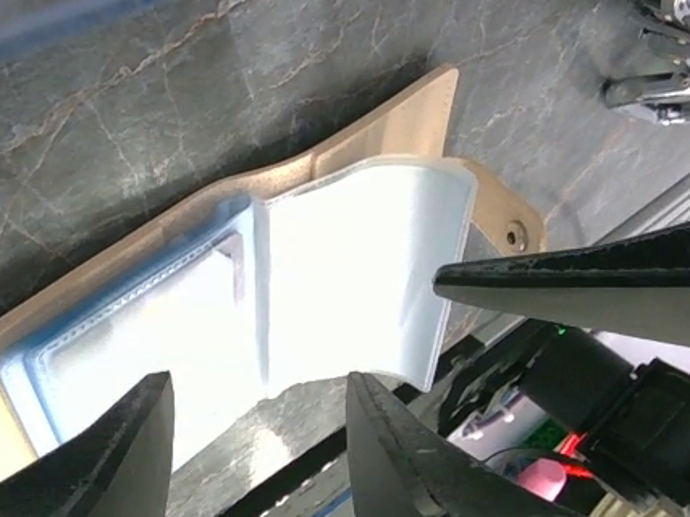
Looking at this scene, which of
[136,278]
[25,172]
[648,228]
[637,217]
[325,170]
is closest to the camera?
[25,172]

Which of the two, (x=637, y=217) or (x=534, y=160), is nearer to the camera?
(x=534, y=160)

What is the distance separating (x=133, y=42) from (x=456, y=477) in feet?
0.303

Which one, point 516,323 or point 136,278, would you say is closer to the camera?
point 136,278

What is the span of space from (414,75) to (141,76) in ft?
0.305

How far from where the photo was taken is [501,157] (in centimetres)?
28.5

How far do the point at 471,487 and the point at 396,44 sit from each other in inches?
5.17

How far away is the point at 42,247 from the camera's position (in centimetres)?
13.7

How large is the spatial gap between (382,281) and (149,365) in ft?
0.238

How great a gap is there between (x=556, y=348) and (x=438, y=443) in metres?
0.410

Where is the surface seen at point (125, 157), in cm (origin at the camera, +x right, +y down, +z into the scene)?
(-4.5, -2.0, 13.9)

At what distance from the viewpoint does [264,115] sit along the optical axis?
0.164 m

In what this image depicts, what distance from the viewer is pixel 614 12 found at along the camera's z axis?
0.281m

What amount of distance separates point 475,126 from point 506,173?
54mm

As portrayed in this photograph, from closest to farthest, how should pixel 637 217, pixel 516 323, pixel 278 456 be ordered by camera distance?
pixel 278 456 → pixel 516 323 → pixel 637 217

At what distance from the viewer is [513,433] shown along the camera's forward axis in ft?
2.019

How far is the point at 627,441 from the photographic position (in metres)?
0.449

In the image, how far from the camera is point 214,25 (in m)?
0.138

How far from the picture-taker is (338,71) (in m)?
0.175

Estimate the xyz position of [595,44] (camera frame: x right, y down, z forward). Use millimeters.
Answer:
(95, -82, 285)

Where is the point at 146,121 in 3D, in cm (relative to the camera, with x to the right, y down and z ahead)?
(-4.0, -2.7, 13.9)

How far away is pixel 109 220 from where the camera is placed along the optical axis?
146mm

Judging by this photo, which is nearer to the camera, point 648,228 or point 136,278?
point 136,278
